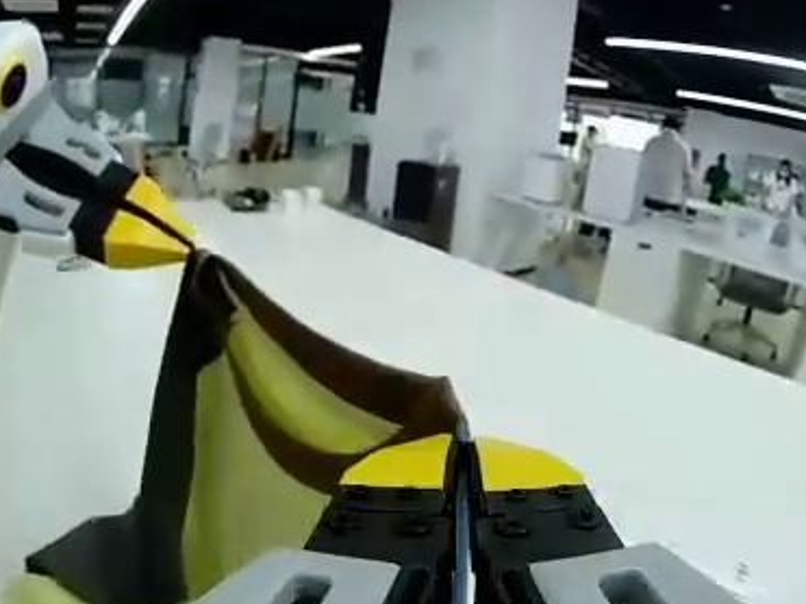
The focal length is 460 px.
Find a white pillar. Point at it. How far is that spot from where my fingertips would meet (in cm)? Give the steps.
Where the fingertips would meet: at (503, 425), depth ≈ 12.8 cm
White pillar: at (481, 35), depth ≈ 281.1 cm
Forward = object depth - fingertip depth = 281.1 - 12.8 = 268.3 cm
Right of the fingertips ≈ 9.5 cm
Down from the fingertips ≈ -137.8 cm
Straight-line distance = √(forward² + right² + down²) = √(268.3² + 9.5² + (-137.8)²) = 301.8 cm
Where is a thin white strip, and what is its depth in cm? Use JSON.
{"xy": [683, 94], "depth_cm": 527.5}
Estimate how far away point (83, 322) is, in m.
0.58
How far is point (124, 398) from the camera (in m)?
0.45
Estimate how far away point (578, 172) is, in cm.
279.0
